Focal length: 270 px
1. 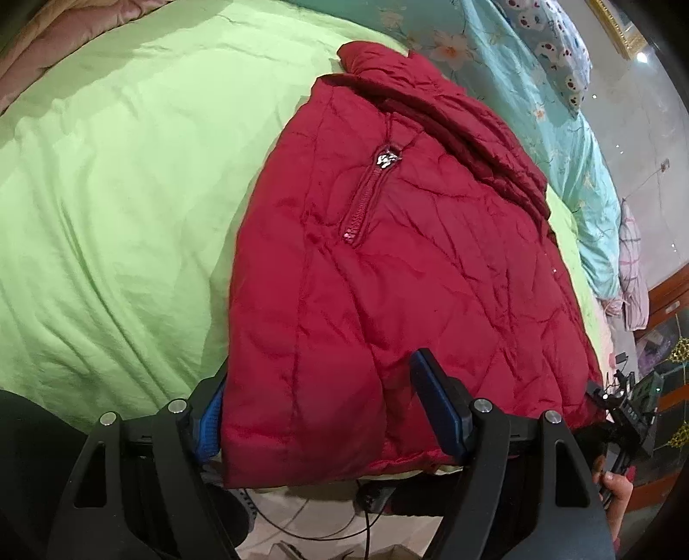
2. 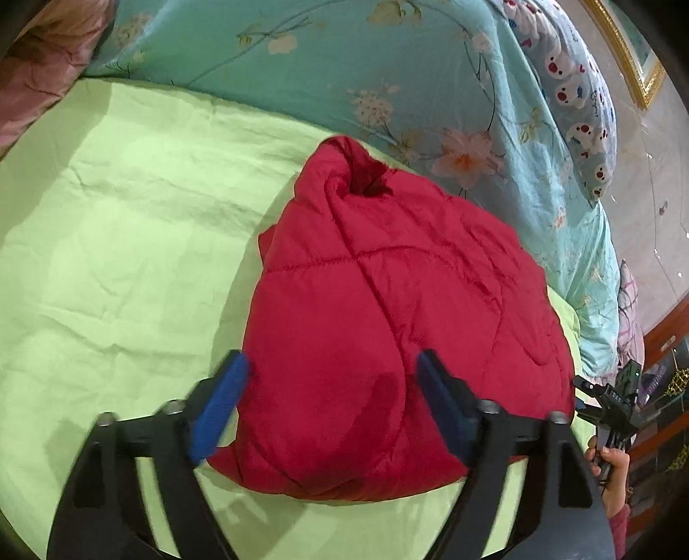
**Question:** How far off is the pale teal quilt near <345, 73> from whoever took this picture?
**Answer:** ~0.238 m.

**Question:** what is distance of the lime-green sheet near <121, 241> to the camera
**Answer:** ~0.158 m.

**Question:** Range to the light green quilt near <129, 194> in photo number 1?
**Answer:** ~0.121 m.

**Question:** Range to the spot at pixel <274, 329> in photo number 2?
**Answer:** ~0.131 m.

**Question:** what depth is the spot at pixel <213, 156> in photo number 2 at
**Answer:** ~0.232 m.

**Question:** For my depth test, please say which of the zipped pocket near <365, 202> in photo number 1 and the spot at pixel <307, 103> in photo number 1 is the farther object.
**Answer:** The spot at pixel <307, 103> in photo number 1.

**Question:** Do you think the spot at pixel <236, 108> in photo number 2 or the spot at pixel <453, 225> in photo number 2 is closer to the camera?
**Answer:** The spot at pixel <453, 225> in photo number 2.

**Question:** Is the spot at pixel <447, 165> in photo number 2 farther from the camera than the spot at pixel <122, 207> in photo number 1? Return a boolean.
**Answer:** True

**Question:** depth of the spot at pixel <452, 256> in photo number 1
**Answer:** ~0.190 m.

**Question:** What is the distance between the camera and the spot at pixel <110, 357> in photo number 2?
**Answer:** ~0.123 m.

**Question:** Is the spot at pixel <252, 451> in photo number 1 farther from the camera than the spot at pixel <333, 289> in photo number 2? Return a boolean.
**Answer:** False

